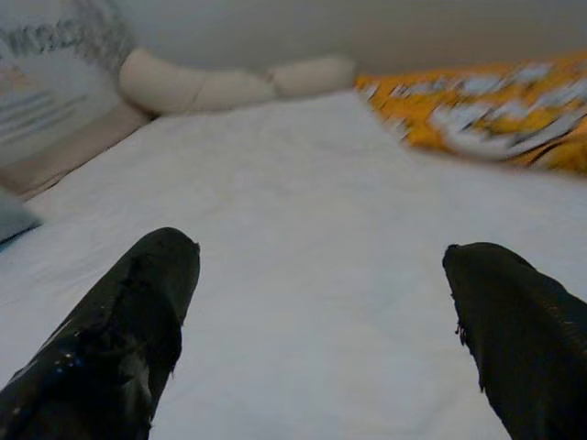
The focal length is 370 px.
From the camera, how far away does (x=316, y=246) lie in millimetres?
474

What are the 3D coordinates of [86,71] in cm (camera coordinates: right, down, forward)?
(-55.6, -40.0, 102.6)

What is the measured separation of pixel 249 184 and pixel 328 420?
444 millimetres

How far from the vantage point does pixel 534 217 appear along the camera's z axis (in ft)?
1.51

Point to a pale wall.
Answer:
(348, 27)

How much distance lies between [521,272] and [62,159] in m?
0.99

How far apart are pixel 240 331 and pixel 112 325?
32.0 centimetres

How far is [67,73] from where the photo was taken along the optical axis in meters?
0.96

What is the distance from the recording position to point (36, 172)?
813mm

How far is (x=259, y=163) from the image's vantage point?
74.5 centimetres

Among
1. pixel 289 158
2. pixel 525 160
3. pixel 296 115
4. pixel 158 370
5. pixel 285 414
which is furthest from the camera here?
pixel 296 115

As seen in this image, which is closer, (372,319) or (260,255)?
(372,319)

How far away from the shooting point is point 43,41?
916mm

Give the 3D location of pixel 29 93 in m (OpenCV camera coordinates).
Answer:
(-0.583, -0.279, 0.845)

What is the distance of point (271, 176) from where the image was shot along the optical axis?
68.0 centimetres

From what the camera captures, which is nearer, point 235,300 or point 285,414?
point 285,414

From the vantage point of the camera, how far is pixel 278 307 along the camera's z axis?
388 mm

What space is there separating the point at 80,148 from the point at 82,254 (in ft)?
1.64
